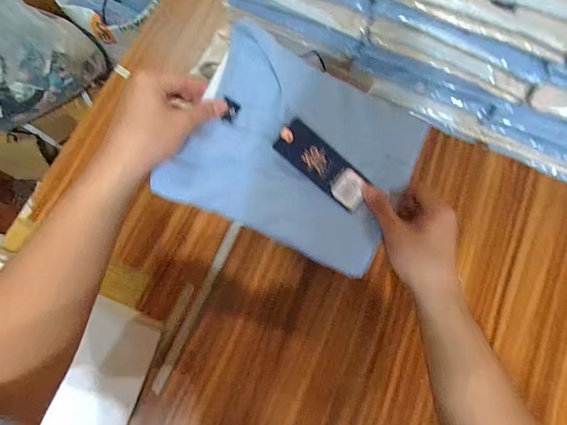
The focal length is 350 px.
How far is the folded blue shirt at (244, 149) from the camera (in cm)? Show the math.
Endpoints: (208, 85), (407, 186)
Actual span: about 25.5 cm
Span in pixels = sqrt((407 - 208)^2 + (186 - 85)^2) = 223 px
Distance = focal length * actual span / span in pixels = 350 * 25.5 / 223 = 40.0 cm
